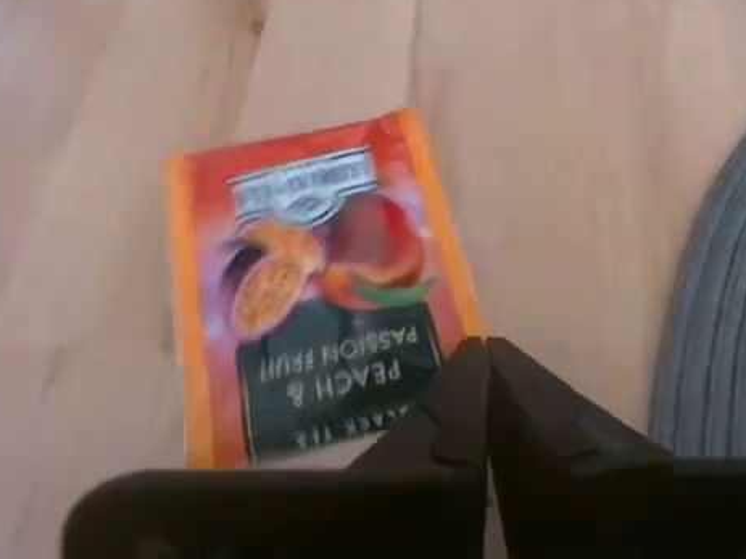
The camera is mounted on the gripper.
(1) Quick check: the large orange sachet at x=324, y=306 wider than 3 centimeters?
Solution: yes
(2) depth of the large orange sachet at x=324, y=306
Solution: 11.3 centimeters
